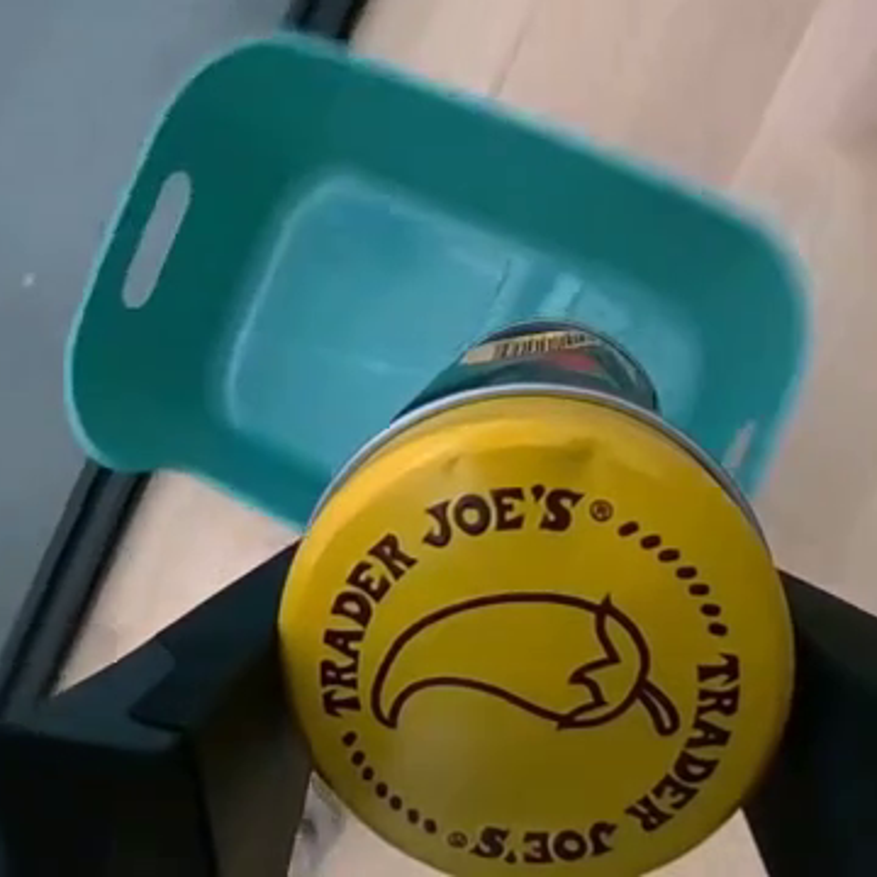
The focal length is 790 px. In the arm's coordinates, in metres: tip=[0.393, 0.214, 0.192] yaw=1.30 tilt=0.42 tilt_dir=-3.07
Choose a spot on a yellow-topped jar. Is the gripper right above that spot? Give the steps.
Yellow-topped jar: pixel (532, 639)
Where the gripper would land: (507, 583)
Offset right in the picture ≈ 0.005 m
Offset up in the picture ≈ 0.000 m
Picture right, in the arm's axes = (cos(yaw), sin(yaw)) = (cos(1.30), sin(1.30)) = (0.267, 0.964)
Picture up, in the arm's axes = (-sin(yaw), cos(yaw)) = (-0.964, 0.267)
Move = offset right × picture right + offset up × picture up = 0.005 × (0.267, 0.964) + 0.000 × (-0.964, 0.267) = (0.001, 0.005) m
Goal = tip + move = (0.393, 0.214) + (0.001, 0.005) = (0.394, 0.219) m
Distance to move = √(0.001² + 0.005²) = 0.005 m
Lined up (within 0.02 m)? 0.005 < 0.02, so yes
